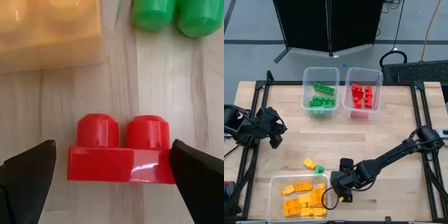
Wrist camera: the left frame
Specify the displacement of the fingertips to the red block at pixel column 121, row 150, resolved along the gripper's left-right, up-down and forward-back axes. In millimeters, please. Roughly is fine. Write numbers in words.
Four millimetres right; four millimetres down; three millimetres forward
